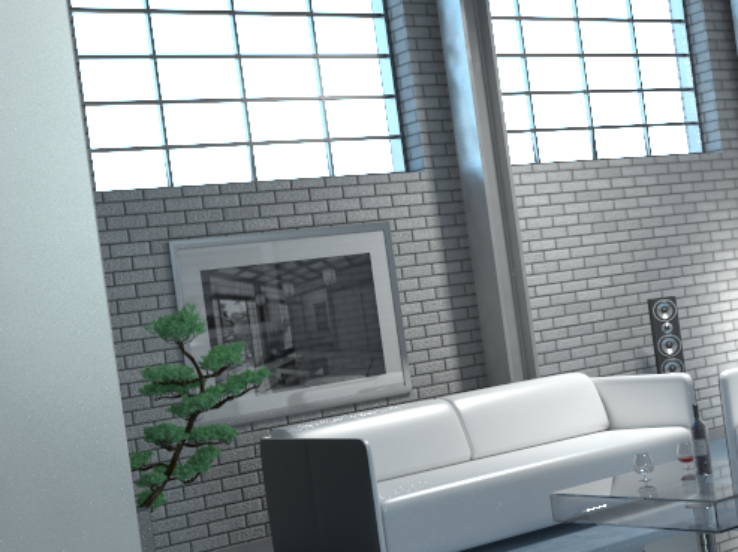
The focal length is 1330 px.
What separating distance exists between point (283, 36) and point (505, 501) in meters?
3.08

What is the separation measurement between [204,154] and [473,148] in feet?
5.44

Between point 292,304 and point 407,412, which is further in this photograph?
point 292,304

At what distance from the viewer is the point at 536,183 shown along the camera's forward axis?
28.3ft

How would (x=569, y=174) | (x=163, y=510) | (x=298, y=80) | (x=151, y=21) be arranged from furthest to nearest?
(x=569, y=174) > (x=298, y=80) > (x=151, y=21) > (x=163, y=510)

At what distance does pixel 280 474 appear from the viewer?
6409 mm

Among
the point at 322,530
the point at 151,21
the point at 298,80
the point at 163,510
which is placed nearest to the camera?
the point at 322,530

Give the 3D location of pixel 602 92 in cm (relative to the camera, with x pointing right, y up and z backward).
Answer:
(160, 126, -936)

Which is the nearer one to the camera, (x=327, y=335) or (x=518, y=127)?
(x=327, y=335)

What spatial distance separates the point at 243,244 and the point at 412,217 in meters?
1.23

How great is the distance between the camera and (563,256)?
8.71 metres

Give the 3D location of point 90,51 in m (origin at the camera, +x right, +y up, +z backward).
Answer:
(-1.48, 1.19, -7.00)

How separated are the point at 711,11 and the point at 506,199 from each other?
111 inches

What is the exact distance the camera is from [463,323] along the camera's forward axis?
813 cm

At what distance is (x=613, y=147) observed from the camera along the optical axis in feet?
30.8

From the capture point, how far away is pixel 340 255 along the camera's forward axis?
7599mm

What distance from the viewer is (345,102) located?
8002 mm

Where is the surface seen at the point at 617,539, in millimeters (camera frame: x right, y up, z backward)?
(1161, -1237, -6295)

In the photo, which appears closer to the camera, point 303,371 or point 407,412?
point 407,412

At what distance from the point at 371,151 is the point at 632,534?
2.90m

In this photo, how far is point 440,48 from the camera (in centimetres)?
825

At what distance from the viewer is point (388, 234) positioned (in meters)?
7.82

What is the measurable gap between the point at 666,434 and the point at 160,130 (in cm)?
315
